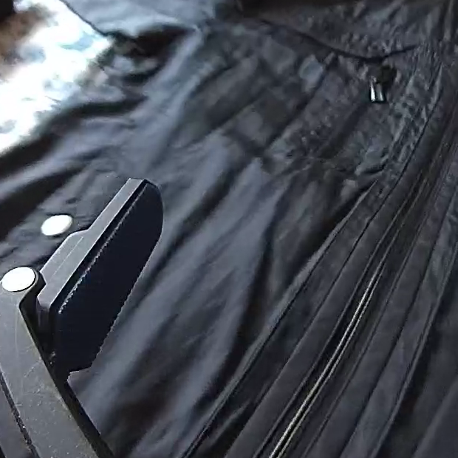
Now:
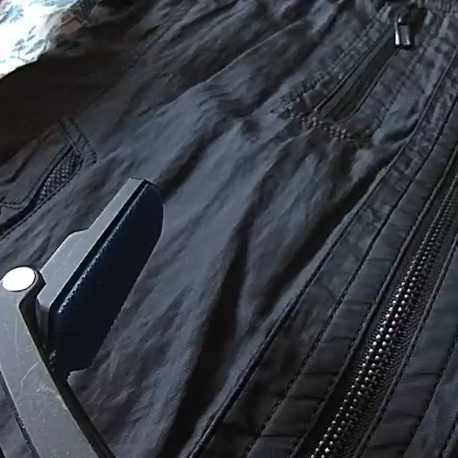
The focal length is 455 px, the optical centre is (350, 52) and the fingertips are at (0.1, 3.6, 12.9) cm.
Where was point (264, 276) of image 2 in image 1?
[285, 264]
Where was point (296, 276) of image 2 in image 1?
[300, 270]
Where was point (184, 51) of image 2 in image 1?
[205, 101]
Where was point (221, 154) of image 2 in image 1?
[247, 181]
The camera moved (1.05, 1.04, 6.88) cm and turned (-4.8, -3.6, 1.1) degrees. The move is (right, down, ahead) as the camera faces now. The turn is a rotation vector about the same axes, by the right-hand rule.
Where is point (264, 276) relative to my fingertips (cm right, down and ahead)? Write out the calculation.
In image 1: (285, 264)
Lens distortion: significant, but it mostly cancels in the depth
With the camera's turn undone = (285, 264) rotated by (4.8, 3.6, -1.1) degrees = (319, 219)
Parallax in y = 219 - 276 = -57 px
Pixels from centre = 219 - 52 = 167 px
Depth = (focal length * move down - pixels from centre * move ahead) / parallax = (455 * 1.04 - 167 * 6.88) / (-57) = (473.2 - 1148.96) / (-57) = -675.76 / (-57) = 11.9 cm
Right of the camera: about -2.5 cm
Down from the camera: about 6.5 cm
Offset = (right, down, depth) - fingertips = (-2.5, 6.5, 11.9) - (0.1, 3.6, 12.9) = (-2.6, 2.9, -1.0) cm
Is that point where the fingertips would close? no
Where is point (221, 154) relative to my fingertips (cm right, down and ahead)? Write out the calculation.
In image 1: (247, 181)
Lens distortion: small
With the camera's turn undone = (247, 181) rotated by (4.8, 3.6, -1.1) degrees = (280, 141)
Parallax in x = 280 - 221 = 59 px
Pixels from centre = 280 - 350 = -70 px
Depth = (focal length * move right - pixels from centre * move ahead) / parallax = (455 * 1.05 - (-70) * 6.88) / 59 = (477.75 - (-481.6)) / 59 = 959.35 / 59 = 16.3 cm
Right of the camera: about -4.8 cm
Down from the camera: about 3.8 cm
Offset = (right, down, depth) - fingertips = (-4.8, 3.8, 16.3) - (0.1, 3.6, 12.9) = (-4.9, 0.2, 3.4) cm
Is that point where the fingertips would close? no
